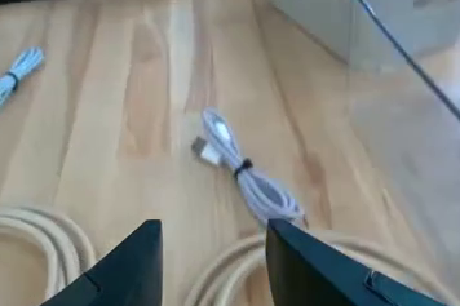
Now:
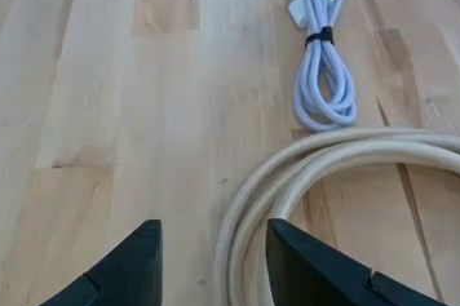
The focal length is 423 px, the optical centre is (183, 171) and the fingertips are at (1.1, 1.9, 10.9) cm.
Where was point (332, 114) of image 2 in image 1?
[283, 211]
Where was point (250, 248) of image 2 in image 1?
out of view
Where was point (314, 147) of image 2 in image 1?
[255, 244]
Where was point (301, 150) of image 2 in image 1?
[246, 246]
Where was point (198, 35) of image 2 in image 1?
[169, 157]
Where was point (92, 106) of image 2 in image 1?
[87, 214]
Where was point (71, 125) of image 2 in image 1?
[70, 229]
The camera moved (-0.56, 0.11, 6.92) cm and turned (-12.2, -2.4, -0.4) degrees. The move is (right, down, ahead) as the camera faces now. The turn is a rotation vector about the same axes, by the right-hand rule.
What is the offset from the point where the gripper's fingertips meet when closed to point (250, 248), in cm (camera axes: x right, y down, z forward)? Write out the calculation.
In image 1: out of view, so can't triangulate
Depth ≈ 17.2 cm
Right of the camera = (x - centre x) · depth / focal length = (250 - 183) · 17.2 / 423 = 2.7 cm
Down from the camera = (y - centre y) · depth / focal length = (248 - 171) · 17.2 / 423 = 3.1 cm
Offset = (right, down, depth) - fingertips = (2.7, 3.1, 17.2) - (1.1, 1.9, 10.9) = (1.6, 1.2, 6.3) cm
Between the fingers? no
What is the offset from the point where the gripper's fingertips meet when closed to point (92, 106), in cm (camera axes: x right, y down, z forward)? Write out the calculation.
In image 1: (87, 214)
Lens distortion: small
With the camera's turn undone = (87, 214) rotated by (12.2, 2.4, 0.4) degrees = (105, 123)
Parallax in y = 123 - 106 = 17 px
Pixels from centre = 123 - 171 = -48 px
Depth = (focal length · move down - pixels from centre · move ahead) / parallax = (423 · 0.11 - (-48) · 6.92) / 17 = (46.53 - (-332.16)) / 17 = 378.69 / 17 = 22.3 cm
Right of the camera = (x - centre x) · depth / focal length = (92 - 183) · 22.3 / 423 = -4.8 cm
Down from the camera = (y - centre y) · depth / focal length = (106 - 171) · 22.3 / 423 = -3.4 cm
Offset = (right, down, depth) - fingertips = (-4.8, -3.4, 22.3) - (1.1, 1.9, 10.9) = (-5.9, -5.3, 11.4) cm
Between the fingers? no
